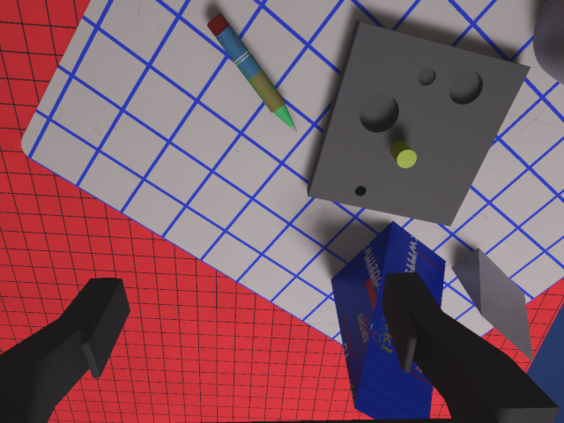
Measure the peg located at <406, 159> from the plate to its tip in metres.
Approximately 0.024m.
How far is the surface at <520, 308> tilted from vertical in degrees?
Approximately 25 deg.
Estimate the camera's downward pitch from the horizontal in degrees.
Approximately 62 deg.
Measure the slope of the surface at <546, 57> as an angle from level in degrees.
Approximately 82 deg.
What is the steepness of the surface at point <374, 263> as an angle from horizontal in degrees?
Approximately 90 deg.
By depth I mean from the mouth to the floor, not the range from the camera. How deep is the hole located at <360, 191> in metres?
Approximately 0.013m.
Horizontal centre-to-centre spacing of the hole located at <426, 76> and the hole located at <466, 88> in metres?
Approximately 0.035m.
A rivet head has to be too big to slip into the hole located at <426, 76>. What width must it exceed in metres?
Approximately 0.014m.
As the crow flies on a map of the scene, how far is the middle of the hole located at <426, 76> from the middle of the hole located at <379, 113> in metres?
Approximately 0.046m.
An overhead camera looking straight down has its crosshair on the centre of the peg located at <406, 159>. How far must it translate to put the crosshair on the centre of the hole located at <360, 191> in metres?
Approximately 0.051m.
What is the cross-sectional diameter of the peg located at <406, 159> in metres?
Approximately 0.016m.
